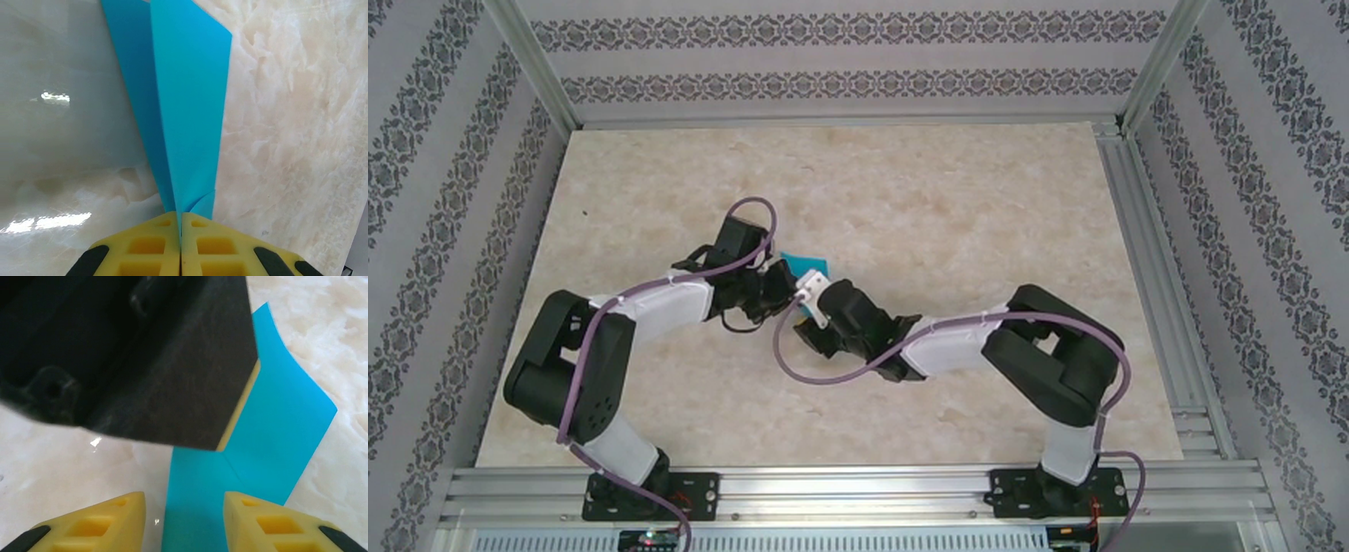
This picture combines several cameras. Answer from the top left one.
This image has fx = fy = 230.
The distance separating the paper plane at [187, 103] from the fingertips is 7 cm.
